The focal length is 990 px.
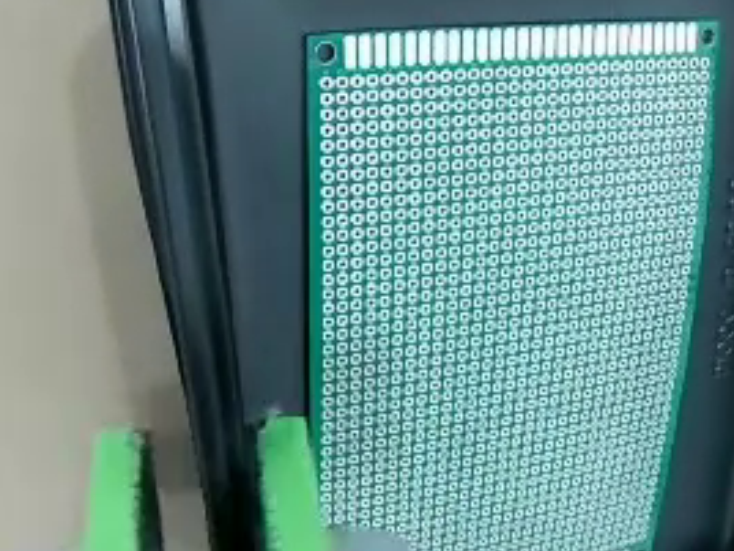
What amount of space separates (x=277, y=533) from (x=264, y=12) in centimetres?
7.2

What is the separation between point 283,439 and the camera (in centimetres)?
14.0

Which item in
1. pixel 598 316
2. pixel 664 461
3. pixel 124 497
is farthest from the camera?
pixel 664 461

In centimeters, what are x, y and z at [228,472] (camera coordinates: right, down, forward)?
(-1.9, 2.8, 13.7)

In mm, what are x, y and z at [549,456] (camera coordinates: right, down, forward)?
(35, 35, 188)

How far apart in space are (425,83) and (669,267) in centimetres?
6.3

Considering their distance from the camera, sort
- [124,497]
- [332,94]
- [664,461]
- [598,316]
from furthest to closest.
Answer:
[664,461], [598,316], [332,94], [124,497]

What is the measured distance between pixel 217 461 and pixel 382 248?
1.77 inches

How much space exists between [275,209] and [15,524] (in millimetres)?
70

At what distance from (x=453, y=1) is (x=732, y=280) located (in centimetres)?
8.4

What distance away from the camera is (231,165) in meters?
0.146

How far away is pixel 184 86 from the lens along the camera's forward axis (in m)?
0.111

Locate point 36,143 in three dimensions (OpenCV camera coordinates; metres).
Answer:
(-0.048, -0.019, 0.138)

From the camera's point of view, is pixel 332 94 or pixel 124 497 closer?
pixel 124 497

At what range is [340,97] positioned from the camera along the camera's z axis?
0.483 ft

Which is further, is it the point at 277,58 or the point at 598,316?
the point at 598,316

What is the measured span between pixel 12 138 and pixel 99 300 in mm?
29

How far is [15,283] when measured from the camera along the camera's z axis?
144 millimetres

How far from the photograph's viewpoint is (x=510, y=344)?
0.175 m

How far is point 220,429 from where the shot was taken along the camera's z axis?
0.134 m

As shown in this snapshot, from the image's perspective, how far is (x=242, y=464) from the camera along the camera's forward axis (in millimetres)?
139

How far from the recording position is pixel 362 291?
16.1 centimetres
